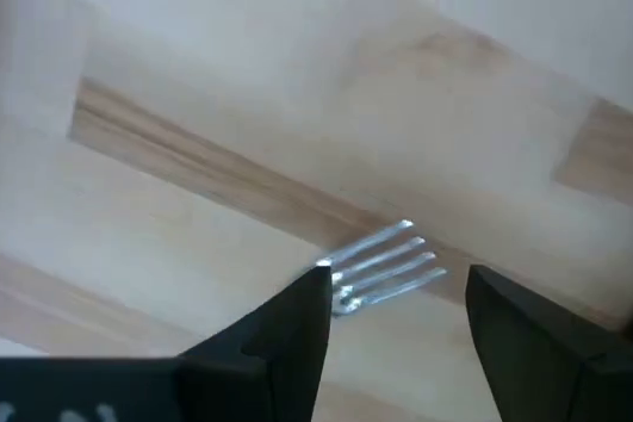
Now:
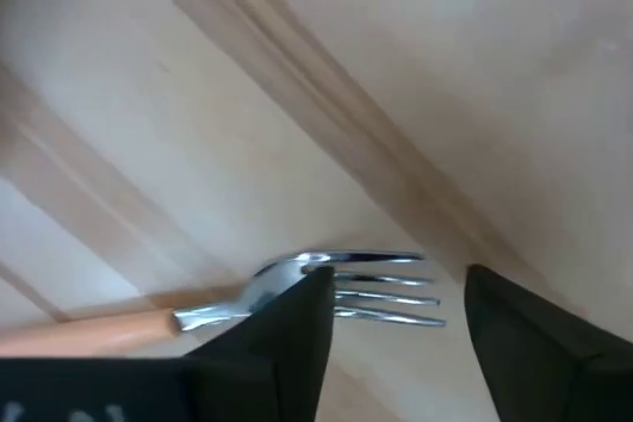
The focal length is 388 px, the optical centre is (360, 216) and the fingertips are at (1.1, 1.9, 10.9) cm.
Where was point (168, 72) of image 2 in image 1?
[84, 193]
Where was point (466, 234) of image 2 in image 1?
[347, 223]
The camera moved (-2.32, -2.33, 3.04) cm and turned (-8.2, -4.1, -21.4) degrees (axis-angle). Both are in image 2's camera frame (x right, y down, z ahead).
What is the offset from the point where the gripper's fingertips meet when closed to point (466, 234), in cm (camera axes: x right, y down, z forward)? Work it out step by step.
Same point in image 1: (347, 223)
Lens distortion: small
Corrected for the turn = (347, 223) rotated by (8.2, 4.1, 21.4) degrees = (383, 168)
Shift in x = 383 - 466 = -83 px
Pixels from centre = 383 - 360 = 23 px
Depth = (focal length × move right - pixels from centre × move ahead) / shift = (388 × (-2.32) - 23 × 3.04) / (-83) = (-900.16 - 69.92) / (-83) = -970.08 / (-83) = 11.7 cm
Right of the camera = (x - centre x) × depth / focal length = (466 - 360) × 11.7 / 388 = 3.2 cm
Down from the camera = (y - centre y) × depth / focal length = (234 - 216) × 11.7 / 388 = 0.5 cm
From the fingertips = (right, down, depth) - fingertips = (3.2, 0.5, 11.7) - (1.1, 1.9, 10.9) = (2.1, -1.4, 0.8) cm
Between the fingers? maybe
